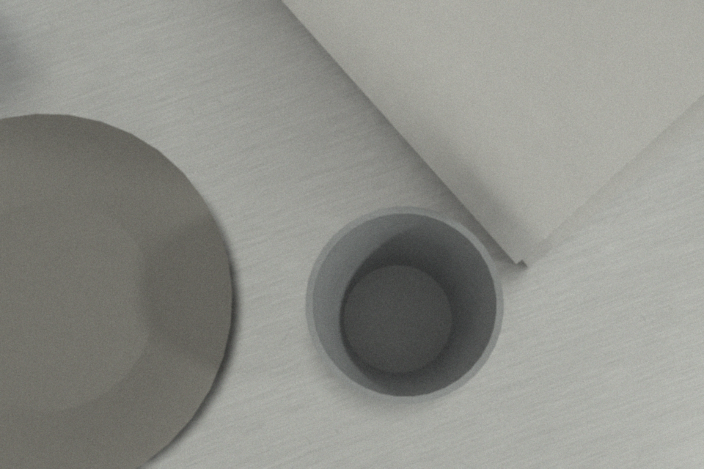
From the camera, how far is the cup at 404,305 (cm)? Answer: 59.3 cm
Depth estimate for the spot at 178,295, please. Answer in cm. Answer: 58.8 cm
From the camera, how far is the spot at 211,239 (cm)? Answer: 58.1 cm
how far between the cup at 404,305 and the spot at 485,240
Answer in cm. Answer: 5.0 cm
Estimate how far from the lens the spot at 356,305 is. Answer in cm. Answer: 59.3 cm
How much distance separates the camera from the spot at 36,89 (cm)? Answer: 61.2 cm
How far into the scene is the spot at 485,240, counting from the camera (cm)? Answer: 60.1 cm
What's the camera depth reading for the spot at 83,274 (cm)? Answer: 59.5 cm
